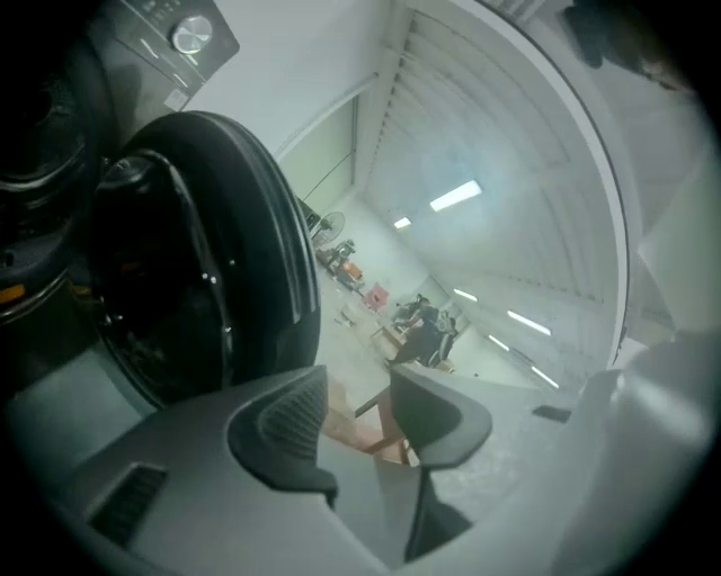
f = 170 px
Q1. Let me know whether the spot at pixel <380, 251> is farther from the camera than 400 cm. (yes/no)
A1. Yes.

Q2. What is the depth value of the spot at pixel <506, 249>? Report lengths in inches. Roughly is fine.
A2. About 100 in.

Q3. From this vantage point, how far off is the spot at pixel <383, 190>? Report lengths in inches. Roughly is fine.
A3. About 182 in.

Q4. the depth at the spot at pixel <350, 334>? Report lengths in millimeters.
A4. About 2901 mm.

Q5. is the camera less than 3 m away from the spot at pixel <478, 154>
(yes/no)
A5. Yes.

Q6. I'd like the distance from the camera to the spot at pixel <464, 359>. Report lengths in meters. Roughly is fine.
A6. About 5.62 m.

